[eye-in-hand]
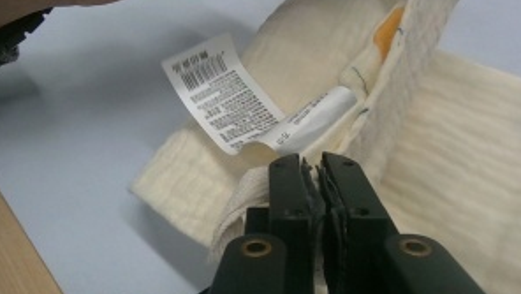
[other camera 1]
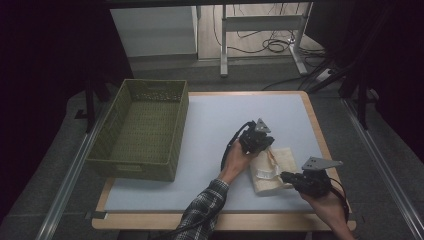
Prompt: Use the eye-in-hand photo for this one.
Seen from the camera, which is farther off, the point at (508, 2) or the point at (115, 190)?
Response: point at (508, 2)

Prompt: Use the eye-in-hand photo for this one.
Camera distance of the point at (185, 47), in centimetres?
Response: 25.3

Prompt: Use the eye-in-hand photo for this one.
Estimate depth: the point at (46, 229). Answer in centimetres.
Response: 18.8

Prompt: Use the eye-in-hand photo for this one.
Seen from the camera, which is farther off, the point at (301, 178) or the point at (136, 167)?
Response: point at (136, 167)

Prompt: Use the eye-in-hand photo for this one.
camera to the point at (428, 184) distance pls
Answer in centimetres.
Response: 16.8

